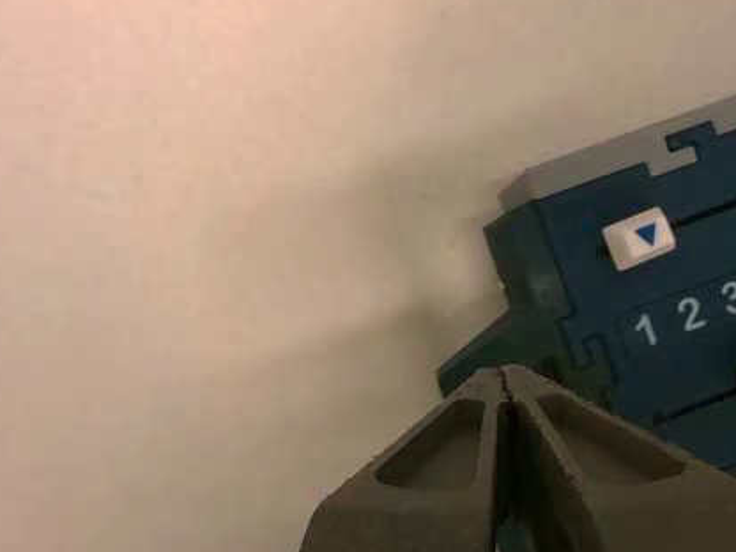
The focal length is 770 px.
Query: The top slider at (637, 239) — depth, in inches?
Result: 8.6 inches.
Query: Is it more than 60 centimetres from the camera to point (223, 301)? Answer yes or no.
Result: no
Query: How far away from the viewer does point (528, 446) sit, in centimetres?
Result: 11.4 centimetres, roughly.
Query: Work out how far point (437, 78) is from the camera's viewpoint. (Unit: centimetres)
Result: Looks like 32.4 centimetres.
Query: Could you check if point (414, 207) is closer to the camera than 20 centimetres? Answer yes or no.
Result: no
